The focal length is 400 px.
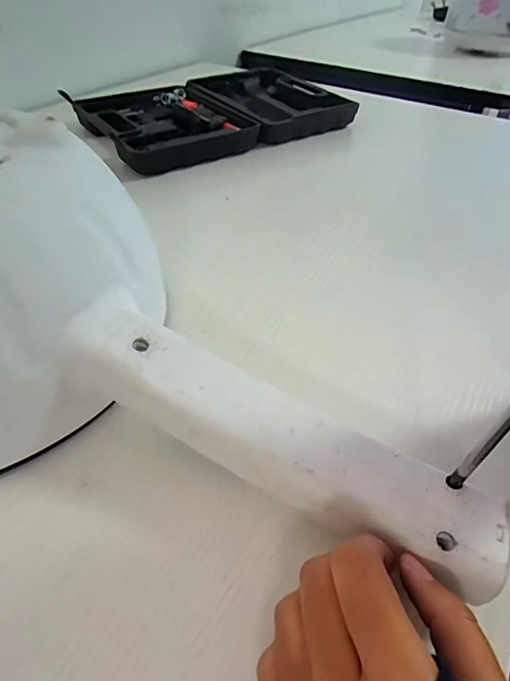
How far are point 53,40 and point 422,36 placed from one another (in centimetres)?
105.3

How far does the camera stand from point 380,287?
13.01 inches

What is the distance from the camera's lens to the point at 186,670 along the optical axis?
152 millimetres

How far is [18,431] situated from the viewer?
18.9 centimetres

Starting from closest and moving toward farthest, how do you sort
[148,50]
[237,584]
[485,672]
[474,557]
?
1. [485,672]
2. [474,557]
3. [237,584]
4. [148,50]

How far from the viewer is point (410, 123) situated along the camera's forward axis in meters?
0.69

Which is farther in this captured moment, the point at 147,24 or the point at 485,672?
the point at 147,24

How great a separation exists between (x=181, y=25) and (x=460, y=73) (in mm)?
726

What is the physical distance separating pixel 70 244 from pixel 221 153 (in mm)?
348

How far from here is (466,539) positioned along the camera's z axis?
154mm

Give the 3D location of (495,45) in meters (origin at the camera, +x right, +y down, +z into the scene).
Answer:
(0.572, -0.701, 0.947)

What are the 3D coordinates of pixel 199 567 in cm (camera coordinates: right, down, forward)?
(-2.4, 10.0, 17.6)

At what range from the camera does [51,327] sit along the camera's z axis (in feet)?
0.57

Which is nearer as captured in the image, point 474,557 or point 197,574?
point 474,557

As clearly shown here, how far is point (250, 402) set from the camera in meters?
0.19

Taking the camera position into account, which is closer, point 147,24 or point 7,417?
point 7,417

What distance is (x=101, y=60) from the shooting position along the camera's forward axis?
3.870 feet

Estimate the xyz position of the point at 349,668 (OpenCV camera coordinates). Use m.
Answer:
(0.027, 0.093, 0.113)

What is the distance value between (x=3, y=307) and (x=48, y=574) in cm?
11.5

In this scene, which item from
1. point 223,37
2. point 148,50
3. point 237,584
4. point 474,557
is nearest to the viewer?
point 474,557

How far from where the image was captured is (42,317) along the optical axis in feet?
0.57

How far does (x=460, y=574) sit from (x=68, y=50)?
4.885 feet

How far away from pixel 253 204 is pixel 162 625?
36.5cm
